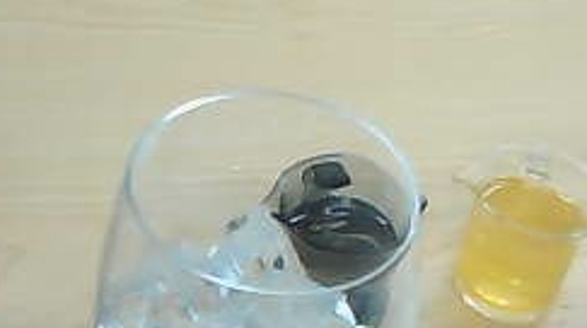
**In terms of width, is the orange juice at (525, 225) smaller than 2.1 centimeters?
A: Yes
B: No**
B

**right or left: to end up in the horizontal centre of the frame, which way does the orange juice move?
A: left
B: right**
A

